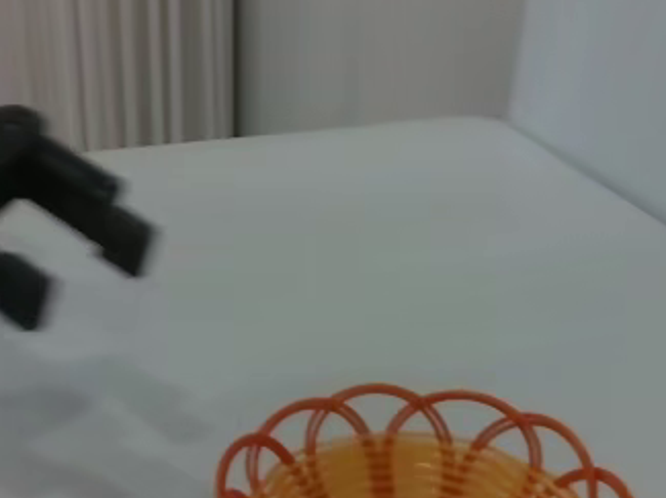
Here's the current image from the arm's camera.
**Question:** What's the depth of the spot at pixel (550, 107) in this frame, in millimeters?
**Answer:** The spot at pixel (550, 107) sits 781 millimeters from the camera.

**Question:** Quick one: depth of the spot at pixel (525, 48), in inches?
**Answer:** The range from the camera to the spot at pixel (525, 48) is 31.6 inches.

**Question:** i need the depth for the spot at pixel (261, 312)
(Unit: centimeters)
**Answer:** Seen from the camera, the spot at pixel (261, 312) lies at a depth of 56.1 centimeters.

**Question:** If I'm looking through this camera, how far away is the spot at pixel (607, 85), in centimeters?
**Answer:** The estimated depth of the spot at pixel (607, 85) from the camera is 72.1 centimeters.

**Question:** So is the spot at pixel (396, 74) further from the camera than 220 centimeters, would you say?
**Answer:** no

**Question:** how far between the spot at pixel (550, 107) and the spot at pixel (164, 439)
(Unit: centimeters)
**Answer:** The segment joining the spot at pixel (550, 107) and the spot at pixel (164, 439) has a length of 40.7 centimeters.

